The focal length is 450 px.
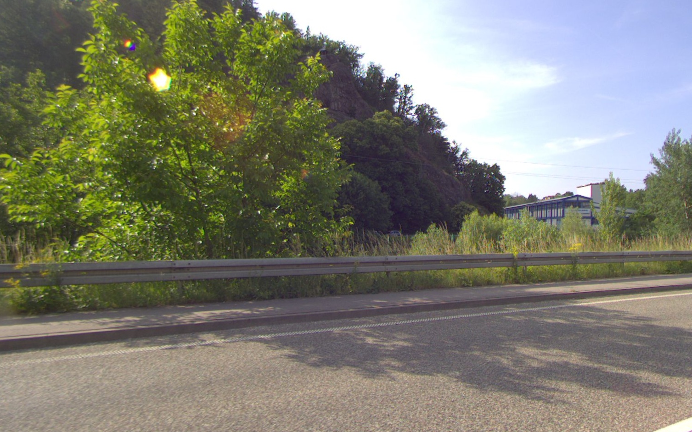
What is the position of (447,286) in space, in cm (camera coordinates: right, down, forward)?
(206, 137, 901)

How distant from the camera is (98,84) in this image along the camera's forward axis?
753cm

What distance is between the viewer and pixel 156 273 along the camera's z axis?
7.24 meters

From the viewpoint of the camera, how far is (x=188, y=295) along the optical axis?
736 cm

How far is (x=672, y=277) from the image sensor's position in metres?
10.9

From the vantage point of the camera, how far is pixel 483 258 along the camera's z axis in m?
10.3

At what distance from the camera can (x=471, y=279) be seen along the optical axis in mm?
9992

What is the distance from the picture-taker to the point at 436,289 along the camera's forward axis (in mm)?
8416

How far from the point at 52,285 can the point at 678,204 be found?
5428 centimetres

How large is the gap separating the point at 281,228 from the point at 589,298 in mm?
6490

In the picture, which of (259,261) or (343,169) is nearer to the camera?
(259,261)

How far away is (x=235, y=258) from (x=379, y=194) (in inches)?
2801

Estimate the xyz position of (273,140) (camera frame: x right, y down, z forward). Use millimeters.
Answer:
(-1323, -1341, 8484)

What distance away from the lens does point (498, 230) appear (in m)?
31.1

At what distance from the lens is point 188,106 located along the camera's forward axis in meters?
8.67

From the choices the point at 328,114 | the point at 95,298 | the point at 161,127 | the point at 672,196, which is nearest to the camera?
the point at 95,298

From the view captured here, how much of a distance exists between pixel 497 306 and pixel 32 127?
2063 centimetres

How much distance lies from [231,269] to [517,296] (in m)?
5.24

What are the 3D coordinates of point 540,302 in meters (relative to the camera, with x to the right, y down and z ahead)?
(3.42, 1.47, 7.76)

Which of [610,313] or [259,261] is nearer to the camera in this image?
[610,313]

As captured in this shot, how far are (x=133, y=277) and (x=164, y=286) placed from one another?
1.64 ft

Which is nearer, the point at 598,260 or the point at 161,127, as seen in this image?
the point at 161,127

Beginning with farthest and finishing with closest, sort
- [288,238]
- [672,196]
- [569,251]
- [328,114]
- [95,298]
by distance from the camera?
[672,196], [569,251], [288,238], [328,114], [95,298]
